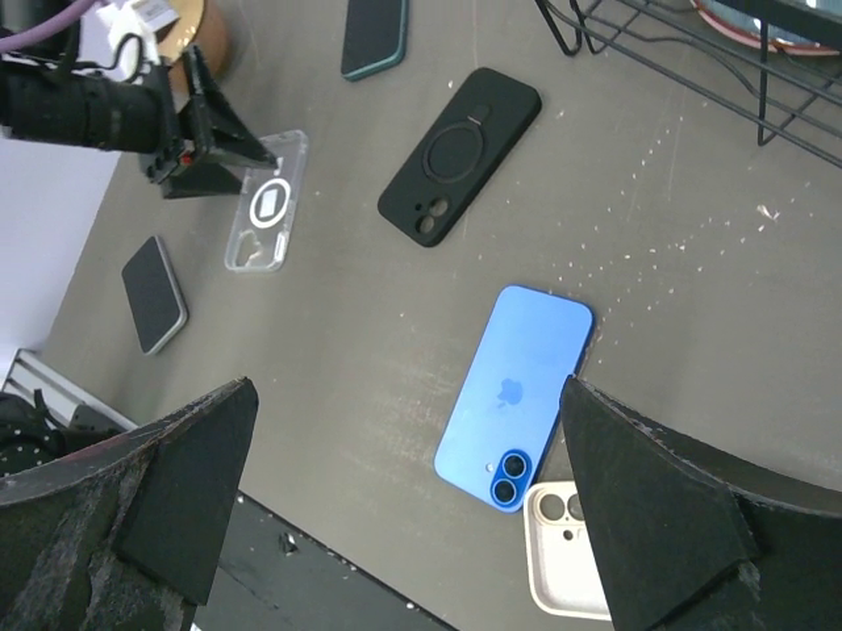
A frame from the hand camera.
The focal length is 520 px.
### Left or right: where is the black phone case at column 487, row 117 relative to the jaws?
right

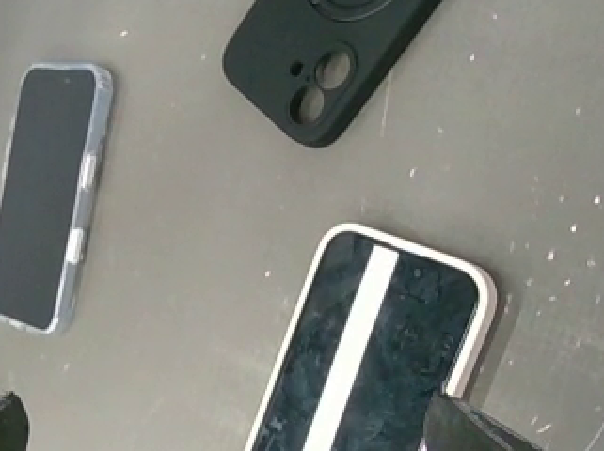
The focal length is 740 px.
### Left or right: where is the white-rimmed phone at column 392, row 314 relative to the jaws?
right

